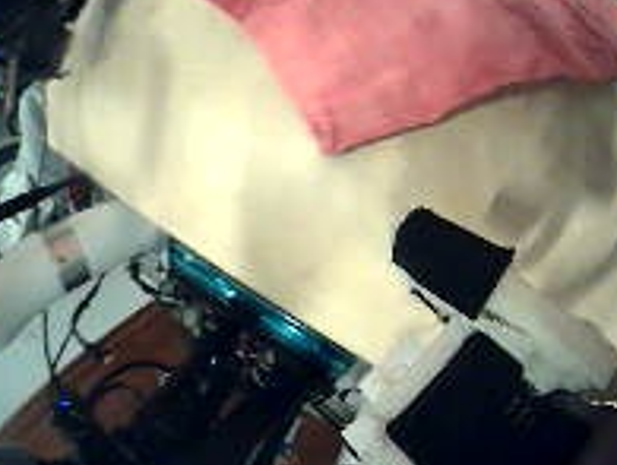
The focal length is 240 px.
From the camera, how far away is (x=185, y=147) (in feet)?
0.651

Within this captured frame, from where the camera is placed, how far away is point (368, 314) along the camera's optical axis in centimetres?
17.6

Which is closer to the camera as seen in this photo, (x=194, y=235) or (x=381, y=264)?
(x=381, y=264)

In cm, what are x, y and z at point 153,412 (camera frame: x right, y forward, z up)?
(-16.6, 17.3, -18.2)

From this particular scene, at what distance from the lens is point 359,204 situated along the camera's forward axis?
0.152 m

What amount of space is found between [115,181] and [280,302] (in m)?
0.287

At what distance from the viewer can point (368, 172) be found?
14.3cm

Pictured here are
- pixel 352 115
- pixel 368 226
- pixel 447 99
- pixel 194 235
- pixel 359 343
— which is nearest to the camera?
pixel 447 99

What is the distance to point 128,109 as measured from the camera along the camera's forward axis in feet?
0.708

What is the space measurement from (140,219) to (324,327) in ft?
0.971

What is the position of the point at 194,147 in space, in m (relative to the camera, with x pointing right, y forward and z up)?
(-0.097, 0.194, 0.078)

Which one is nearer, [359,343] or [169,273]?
[359,343]

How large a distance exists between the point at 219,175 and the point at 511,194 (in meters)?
0.203

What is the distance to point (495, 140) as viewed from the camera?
105 mm

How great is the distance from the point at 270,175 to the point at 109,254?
268 mm

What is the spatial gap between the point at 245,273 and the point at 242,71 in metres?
0.170

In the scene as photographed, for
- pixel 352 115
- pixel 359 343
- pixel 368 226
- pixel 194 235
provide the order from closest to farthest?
pixel 352 115, pixel 368 226, pixel 359 343, pixel 194 235

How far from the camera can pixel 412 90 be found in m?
0.108

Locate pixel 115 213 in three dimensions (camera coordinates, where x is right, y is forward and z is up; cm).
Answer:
(-27.1, 28.1, 3.9)

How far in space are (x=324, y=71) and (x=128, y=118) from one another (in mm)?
234

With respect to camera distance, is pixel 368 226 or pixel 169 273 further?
pixel 169 273

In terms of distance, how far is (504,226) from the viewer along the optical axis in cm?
11.5

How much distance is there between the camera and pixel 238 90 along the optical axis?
0.159 metres
